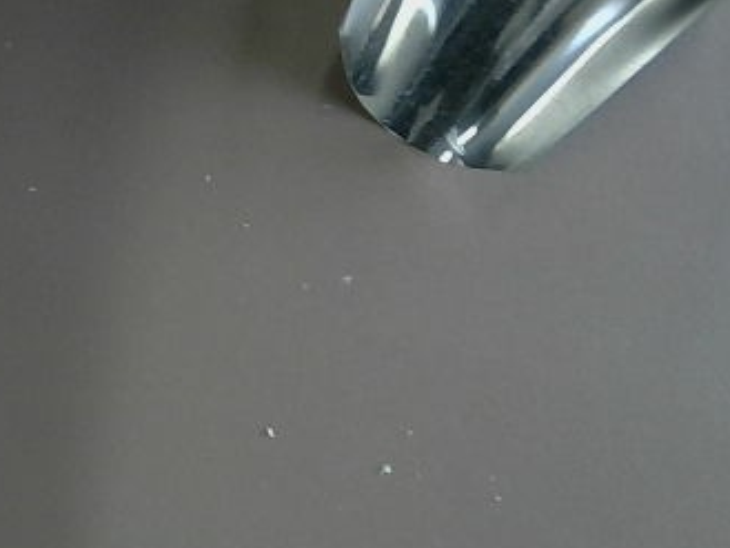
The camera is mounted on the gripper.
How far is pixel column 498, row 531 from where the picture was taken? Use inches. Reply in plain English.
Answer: Pixel column 498, row 531 has a depth from the camera of 13.5 inches.
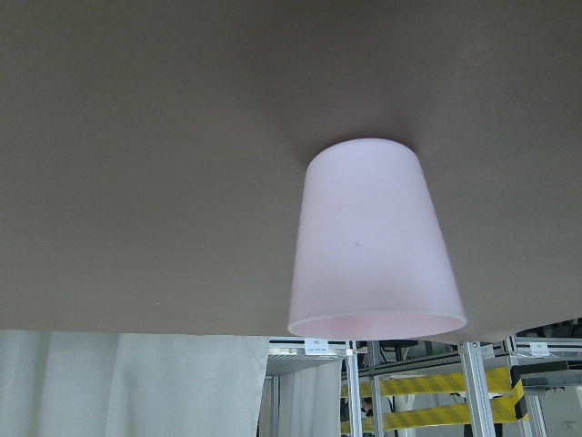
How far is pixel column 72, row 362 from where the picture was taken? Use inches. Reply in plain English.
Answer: Pixel column 72, row 362 has a depth from the camera of 46.5 inches.
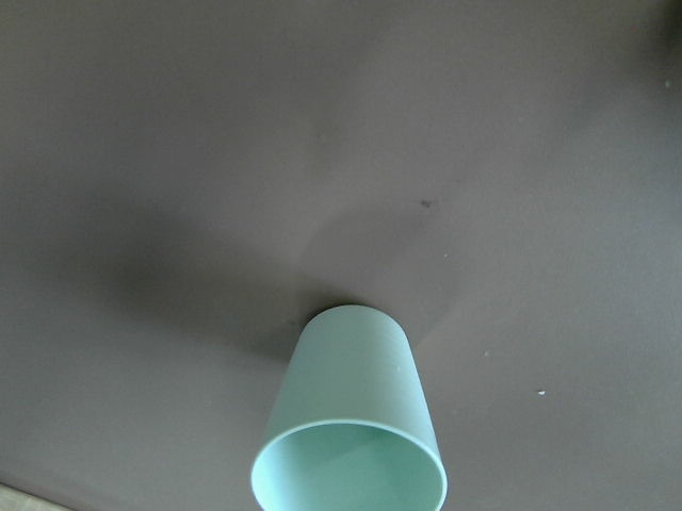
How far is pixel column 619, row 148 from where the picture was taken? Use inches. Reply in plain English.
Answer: Pixel column 619, row 148 has a depth from the camera of 7.9 inches.
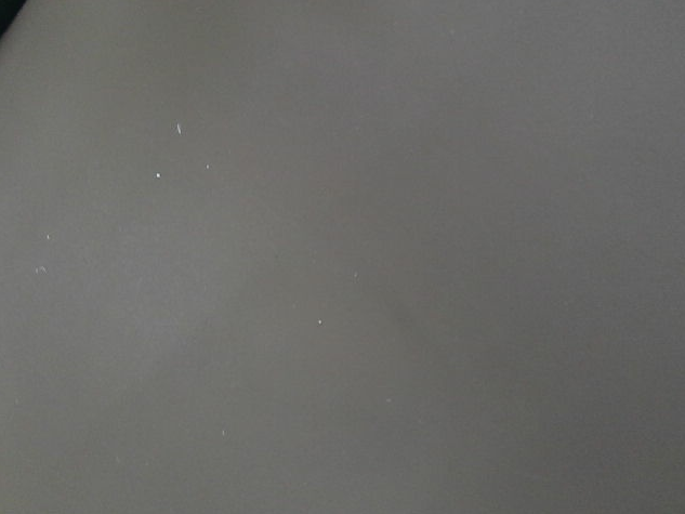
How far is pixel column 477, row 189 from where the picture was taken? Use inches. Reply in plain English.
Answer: Pixel column 477, row 189 has a depth from the camera of 10.3 inches.
